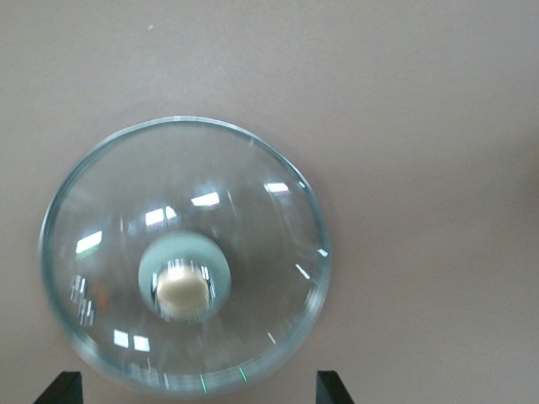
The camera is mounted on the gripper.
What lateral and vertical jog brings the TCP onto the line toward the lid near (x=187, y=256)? 0.8 inches left / 1.1 inches up
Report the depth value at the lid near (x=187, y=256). 12.5 inches
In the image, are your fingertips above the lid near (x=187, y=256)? no
